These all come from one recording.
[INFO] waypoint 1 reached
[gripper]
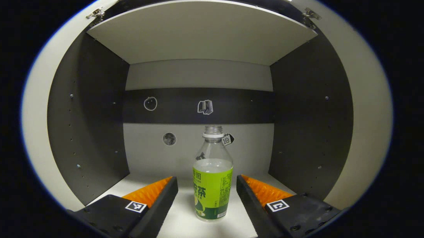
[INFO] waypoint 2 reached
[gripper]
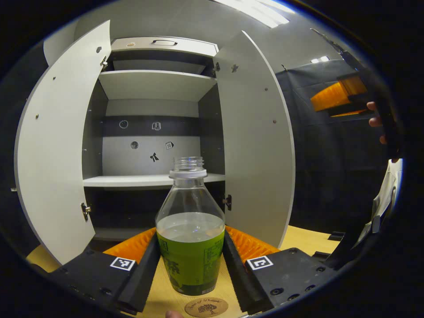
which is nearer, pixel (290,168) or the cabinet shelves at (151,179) pixel (290,168)
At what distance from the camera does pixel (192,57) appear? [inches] 19.6 in
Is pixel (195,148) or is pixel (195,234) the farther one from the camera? pixel (195,148)
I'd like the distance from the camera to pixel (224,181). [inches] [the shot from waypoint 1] 6.2 in
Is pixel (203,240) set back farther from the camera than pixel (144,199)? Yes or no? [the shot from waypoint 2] no
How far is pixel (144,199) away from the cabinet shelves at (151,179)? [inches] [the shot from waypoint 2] 10.1 in
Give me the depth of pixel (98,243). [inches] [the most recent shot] 11.1 in
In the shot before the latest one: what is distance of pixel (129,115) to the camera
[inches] 12.8 in
